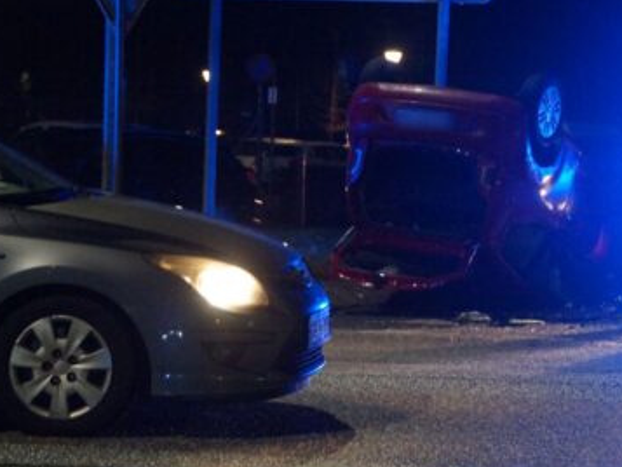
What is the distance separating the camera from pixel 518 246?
33.5ft

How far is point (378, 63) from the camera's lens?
12.2m

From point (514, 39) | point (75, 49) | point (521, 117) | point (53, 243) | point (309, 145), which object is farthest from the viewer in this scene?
point (75, 49)

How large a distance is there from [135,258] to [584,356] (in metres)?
3.86

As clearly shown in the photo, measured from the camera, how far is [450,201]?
10.6 meters

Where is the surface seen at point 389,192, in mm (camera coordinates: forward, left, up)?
(10586, -673, 351)

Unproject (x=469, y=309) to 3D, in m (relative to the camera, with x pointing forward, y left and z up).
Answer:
(10.74, -1.38, -0.66)

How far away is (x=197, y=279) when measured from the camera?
5.65 metres

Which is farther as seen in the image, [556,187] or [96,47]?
[96,47]

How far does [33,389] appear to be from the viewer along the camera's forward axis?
5675mm

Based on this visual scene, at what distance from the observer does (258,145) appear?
67.3 ft

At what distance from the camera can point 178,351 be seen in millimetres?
5607

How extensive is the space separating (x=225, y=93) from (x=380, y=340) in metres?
43.4

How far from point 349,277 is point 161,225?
4.49m

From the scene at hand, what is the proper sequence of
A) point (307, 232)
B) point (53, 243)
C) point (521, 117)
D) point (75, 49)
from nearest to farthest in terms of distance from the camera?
1. point (53, 243)
2. point (521, 117)
3. point (307, 232)
4. point (75, 49)

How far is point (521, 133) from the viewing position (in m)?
9.89

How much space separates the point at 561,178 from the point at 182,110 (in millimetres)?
38619

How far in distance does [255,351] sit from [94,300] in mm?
760

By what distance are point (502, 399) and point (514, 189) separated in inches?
139

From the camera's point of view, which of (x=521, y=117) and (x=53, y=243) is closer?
(x=53, y=243)

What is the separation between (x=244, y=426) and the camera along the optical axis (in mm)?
6079

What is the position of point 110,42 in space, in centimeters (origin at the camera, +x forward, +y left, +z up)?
(925, 149, 142)

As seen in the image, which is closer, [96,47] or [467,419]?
[467,419]
